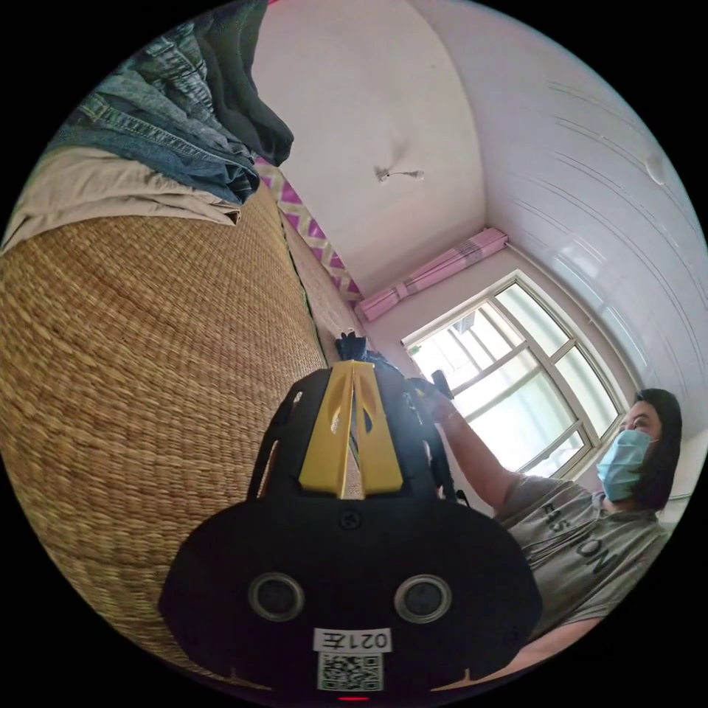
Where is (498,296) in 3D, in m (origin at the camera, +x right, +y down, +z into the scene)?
(1.807, -0.818, 2.271)

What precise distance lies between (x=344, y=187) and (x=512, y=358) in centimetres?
246.5

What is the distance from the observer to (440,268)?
2.31 m

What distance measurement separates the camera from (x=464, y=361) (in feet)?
7.08

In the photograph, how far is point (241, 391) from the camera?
0.20 metres

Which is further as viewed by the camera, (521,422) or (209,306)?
(521,422)

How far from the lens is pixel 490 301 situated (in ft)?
7.29

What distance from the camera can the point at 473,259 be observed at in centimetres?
228.5

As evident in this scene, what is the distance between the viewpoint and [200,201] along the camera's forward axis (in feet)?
0.72

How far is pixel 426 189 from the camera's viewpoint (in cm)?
179.3

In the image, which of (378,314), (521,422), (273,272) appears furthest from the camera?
(378,314)

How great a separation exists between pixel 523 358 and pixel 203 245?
265.4cm

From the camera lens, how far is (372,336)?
8.279 feet

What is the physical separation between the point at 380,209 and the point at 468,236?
4.899 ft

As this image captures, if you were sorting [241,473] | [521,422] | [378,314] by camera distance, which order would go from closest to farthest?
[241,473] → [521,422] → [378,314]

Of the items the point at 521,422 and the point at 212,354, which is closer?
the point at 212,354

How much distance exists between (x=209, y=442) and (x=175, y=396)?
0.05m

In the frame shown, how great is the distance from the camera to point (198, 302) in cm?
18.5

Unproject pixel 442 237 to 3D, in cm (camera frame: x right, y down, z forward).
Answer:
(110.7, -161.0, 236.3)

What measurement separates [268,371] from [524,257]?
321.5cm

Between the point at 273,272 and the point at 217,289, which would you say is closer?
the point at 217,289

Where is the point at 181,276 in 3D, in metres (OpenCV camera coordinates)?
(-0.198, -0.091, 0.169)

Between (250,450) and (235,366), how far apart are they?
0.09 meters
